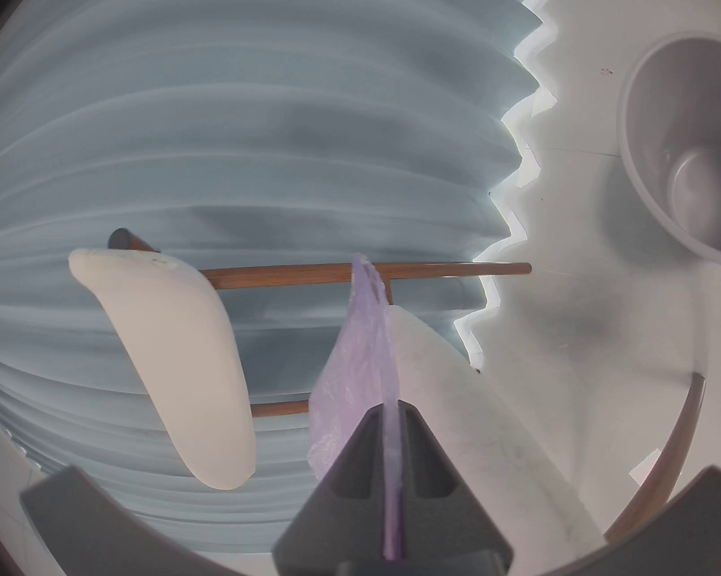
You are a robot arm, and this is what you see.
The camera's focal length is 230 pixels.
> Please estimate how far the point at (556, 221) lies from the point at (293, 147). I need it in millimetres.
They're about 540mm apart.
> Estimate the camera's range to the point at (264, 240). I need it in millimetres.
About 402mm from the camera.
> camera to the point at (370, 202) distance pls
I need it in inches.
That's 15.1in.
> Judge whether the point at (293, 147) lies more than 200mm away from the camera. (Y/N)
Y
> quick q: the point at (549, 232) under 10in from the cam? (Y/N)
N
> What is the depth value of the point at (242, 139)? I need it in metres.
Depth: 0.327m.
